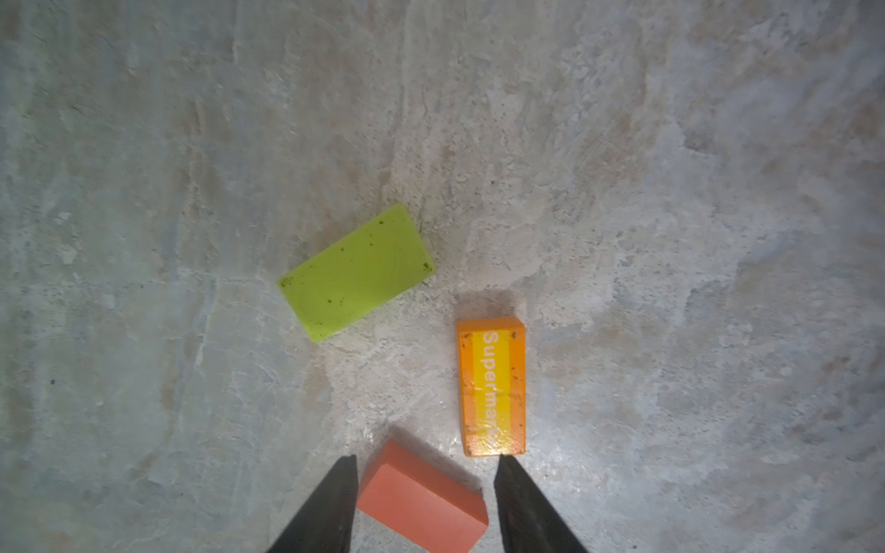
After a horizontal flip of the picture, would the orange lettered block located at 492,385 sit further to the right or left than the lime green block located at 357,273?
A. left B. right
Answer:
A
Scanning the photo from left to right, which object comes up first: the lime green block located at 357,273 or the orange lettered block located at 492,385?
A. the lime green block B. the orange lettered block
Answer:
A
